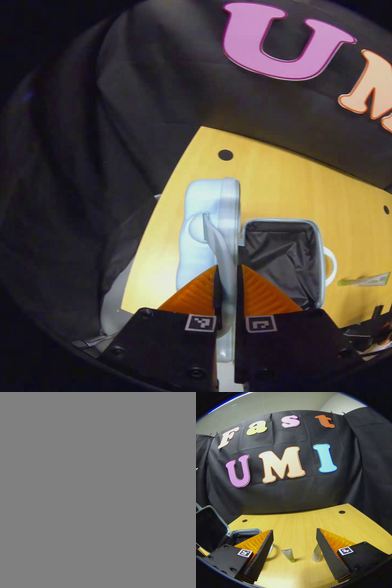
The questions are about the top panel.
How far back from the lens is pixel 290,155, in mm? about 309 millimetres
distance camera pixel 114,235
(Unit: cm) about 60.2 centimetres
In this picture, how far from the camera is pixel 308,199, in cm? about 26.3 centimetres
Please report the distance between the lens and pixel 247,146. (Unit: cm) about 31.1 centimetres
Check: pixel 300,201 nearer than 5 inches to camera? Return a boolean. false
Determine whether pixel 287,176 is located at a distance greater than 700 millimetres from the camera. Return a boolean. false
